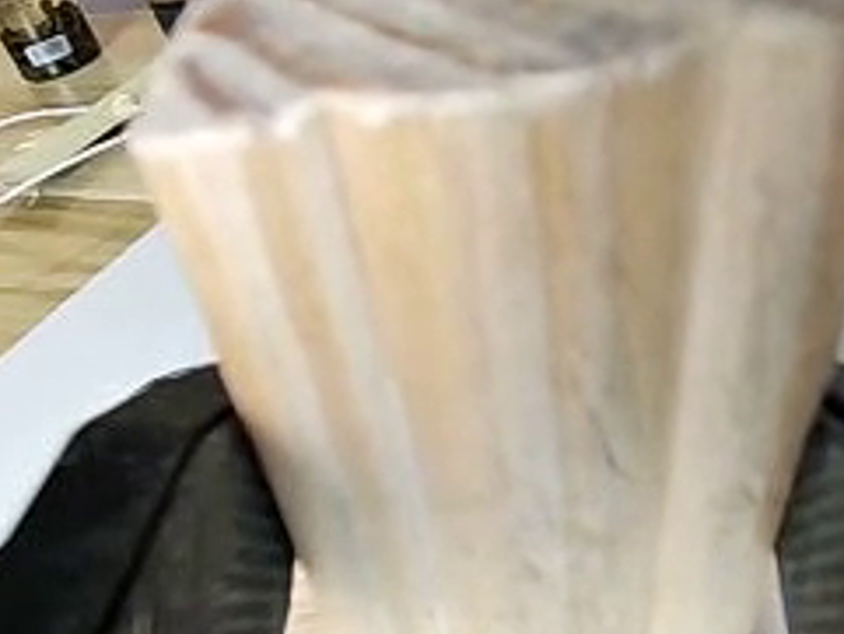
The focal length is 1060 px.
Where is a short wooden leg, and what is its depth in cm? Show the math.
Pixel: (548, 394)
Edge pixels: (186, 270), (793, 466)
Size in the image = sqrt((793 - 186)^2 + (466 - 270)^2) = 638 px
Real size: about 4.7 cm
Distance from the camera = focal length * real size / size in the image = 1060 * 4.7 / 638 = 7.8 cm
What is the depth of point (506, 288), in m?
0.07
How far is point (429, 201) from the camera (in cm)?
6.5
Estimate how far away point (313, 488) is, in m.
0.08
